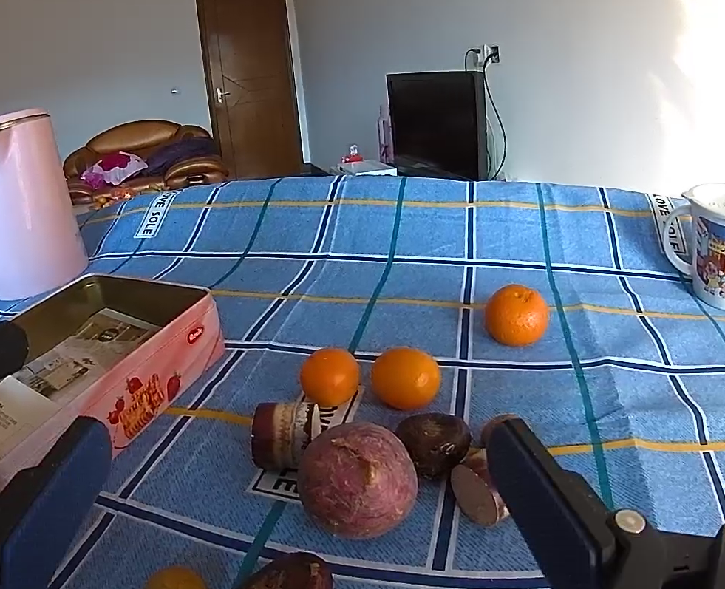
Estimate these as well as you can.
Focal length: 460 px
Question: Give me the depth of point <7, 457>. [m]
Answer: 0.152 metres

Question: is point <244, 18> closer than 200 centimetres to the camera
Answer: No

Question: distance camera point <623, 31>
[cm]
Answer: 98.9 centimetres

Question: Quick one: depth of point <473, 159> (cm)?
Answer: 164.9 centimetres

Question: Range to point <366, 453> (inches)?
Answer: 6.5 inches

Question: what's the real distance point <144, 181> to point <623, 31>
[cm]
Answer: 316.2 centimetres

